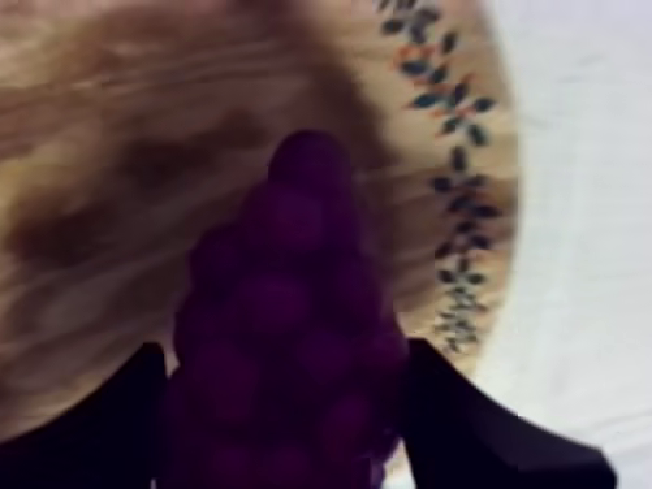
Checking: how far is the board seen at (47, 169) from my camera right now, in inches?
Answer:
5.2 in.
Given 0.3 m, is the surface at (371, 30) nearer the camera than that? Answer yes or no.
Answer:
Yes.
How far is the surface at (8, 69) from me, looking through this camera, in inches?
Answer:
4.6 in.
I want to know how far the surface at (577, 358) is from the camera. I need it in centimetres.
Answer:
21.7 cm.
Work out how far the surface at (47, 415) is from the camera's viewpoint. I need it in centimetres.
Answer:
16.3 cm.
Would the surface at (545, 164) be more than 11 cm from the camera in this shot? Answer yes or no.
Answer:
Yes.
